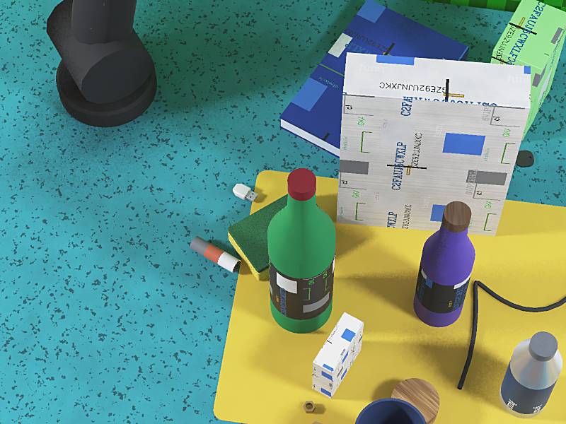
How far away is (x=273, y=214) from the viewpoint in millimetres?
1650

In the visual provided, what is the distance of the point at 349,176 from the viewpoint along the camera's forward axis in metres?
1.573

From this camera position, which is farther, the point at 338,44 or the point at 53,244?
the point at 338,44

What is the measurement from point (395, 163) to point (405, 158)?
1.7 cm

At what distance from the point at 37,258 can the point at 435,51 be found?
1.959 ft

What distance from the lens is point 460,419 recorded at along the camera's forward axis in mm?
1546

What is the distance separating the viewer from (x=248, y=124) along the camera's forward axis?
5.752 feet

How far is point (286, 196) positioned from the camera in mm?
1663

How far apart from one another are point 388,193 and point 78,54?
426 millimetres

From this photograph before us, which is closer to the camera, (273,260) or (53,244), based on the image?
(273,260)

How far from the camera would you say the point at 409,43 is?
5.864ft

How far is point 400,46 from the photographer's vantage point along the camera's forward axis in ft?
5.855

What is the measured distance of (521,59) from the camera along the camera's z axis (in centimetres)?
159.9

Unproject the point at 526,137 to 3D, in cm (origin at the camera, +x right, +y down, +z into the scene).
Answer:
(32.1, -9.9, 173.9)

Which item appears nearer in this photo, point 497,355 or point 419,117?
point 419,117

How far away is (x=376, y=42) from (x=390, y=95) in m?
0.383

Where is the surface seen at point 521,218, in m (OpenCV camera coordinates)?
(0.304, 0.009, 1.677)
